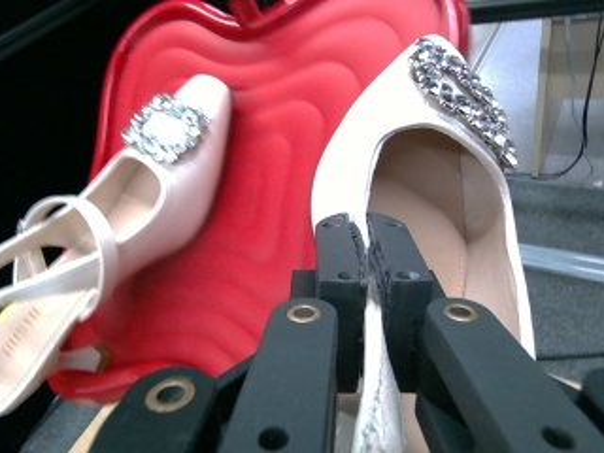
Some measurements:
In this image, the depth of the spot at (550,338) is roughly 1097 millimeters.
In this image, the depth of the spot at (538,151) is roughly 1466 millimeters.
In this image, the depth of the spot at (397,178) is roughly 173 millimeters.
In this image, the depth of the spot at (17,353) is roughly 236 millimeters.
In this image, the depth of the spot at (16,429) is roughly 861 millimeters.
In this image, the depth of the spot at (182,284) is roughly 275 millimeters.
